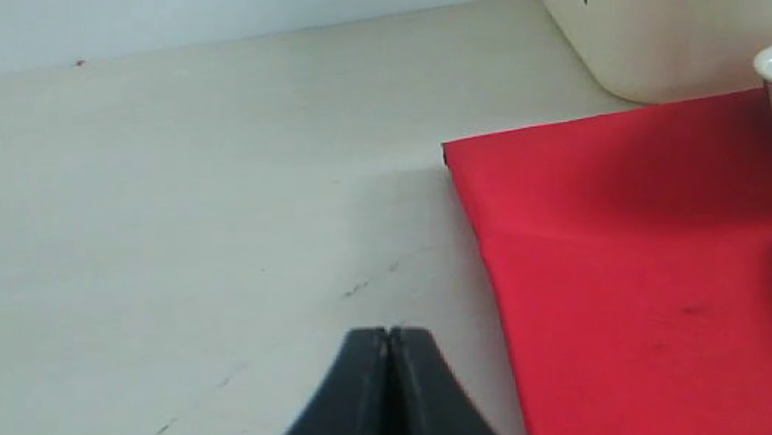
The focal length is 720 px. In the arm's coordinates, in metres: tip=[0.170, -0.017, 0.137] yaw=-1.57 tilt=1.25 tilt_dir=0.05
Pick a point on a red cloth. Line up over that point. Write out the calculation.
Red cloth: pixel (680, 319)
Spot straight below the gripper: below the image
Gap right in the image ≈ 0.106 m
Gap up in the image ≈ 0.138 m
Image right, in the arm's axes = (cos(yaw), sin(yaw)) = (cos(-1.57), sin(-1.57)) = (0.001, -1.000)
Image up, in the arm's axes = (-sin(yaw), cos(yaw)) = (1.000, 0.001)
Move = gap right × image right + gap up × image up = 0.106 × (0.001, -1.000) + 0.138 × (1.000, 0.001) = (0.138, -0.106) m
Goal = tip + move = (0.170, -0.017) + (0.138, -0.106) = (0.308, -0.123) m
Length of the move = √(0.138² + (-0.106)²) = 0.174 m
Already lined up (within 0.02 m)? 0.174 ≥ 0.02, so no
